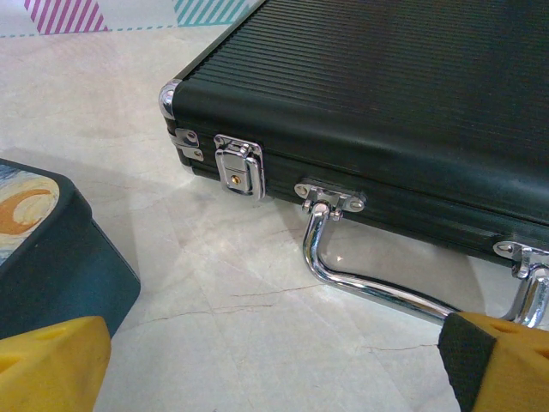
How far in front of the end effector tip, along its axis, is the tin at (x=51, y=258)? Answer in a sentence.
Only counting the approach direction, the tin at (x=51, y=258) is forward of the fingertip plane by 0.027 m.
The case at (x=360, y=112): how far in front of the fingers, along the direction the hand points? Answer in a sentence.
The remaining forward travel before the fingers are even with the case at (x=360, y=112) is 0.087 m.
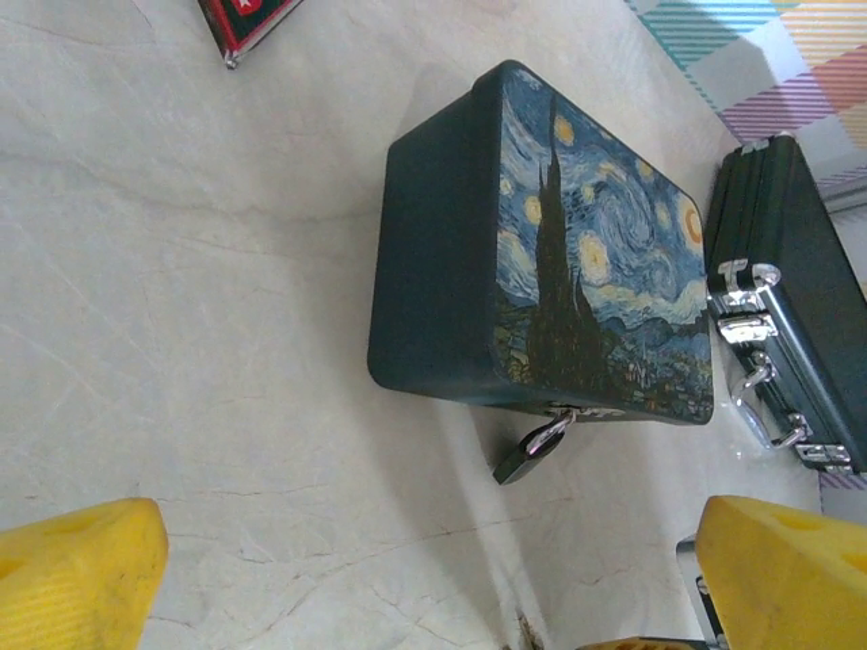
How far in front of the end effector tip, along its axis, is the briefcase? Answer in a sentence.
Only counting the approach direction, the briefcase is forward of the fingertip plane by 0.323 m.
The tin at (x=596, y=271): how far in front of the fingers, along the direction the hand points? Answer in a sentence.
The remaining forward travel before the fingers are even with the tin is 0.142 m.
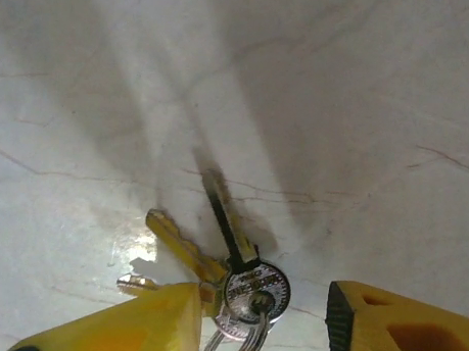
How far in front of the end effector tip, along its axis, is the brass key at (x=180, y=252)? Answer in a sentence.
Only counting the approach direction, the brass key at (x=180, y=252) is forward of the fingertip plane by 0.010 m.
